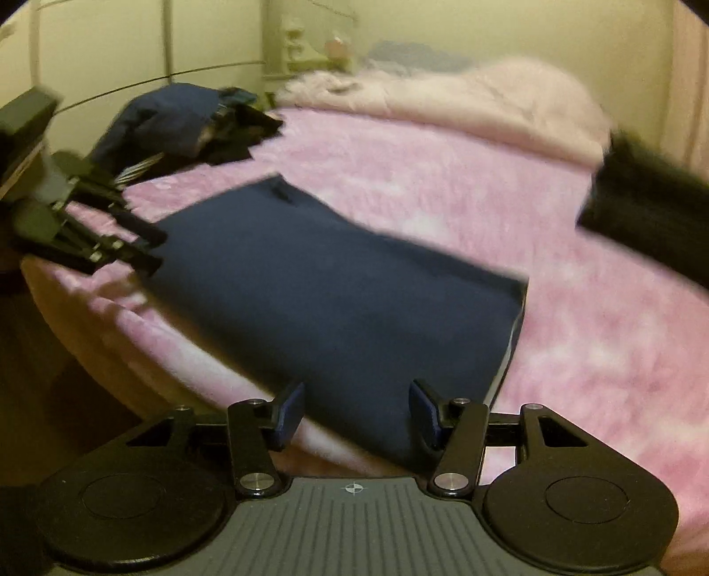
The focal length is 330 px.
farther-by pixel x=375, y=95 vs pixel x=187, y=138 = 45.2 cm
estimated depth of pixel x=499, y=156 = 73.3 cm
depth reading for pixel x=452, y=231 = 40.8 cm
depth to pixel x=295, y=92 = 110.0 cm
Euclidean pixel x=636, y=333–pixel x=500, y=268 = 18.3 cm
